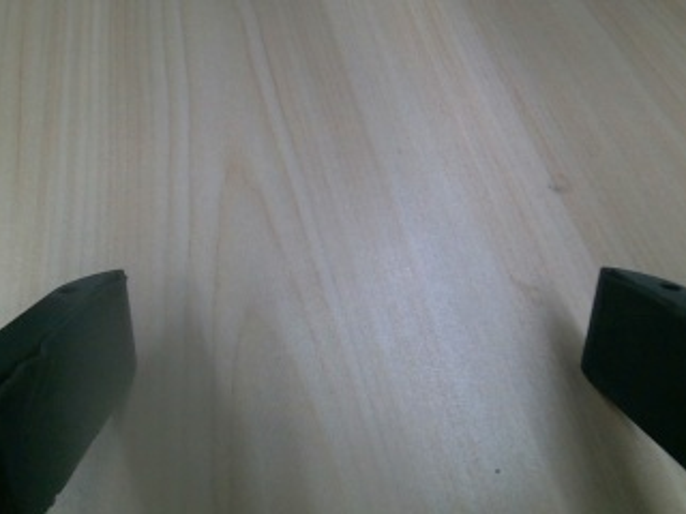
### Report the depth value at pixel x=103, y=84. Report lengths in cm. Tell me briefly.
Around 13.0 cm.

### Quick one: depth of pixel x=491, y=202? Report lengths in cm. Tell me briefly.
It's 11.7 cm away.

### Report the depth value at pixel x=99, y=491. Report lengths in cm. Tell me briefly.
It's 8.3 cm away.

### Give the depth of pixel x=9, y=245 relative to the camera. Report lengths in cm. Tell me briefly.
Estimated at 10.5 cm.

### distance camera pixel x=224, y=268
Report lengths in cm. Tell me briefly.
About 10.5 cm.

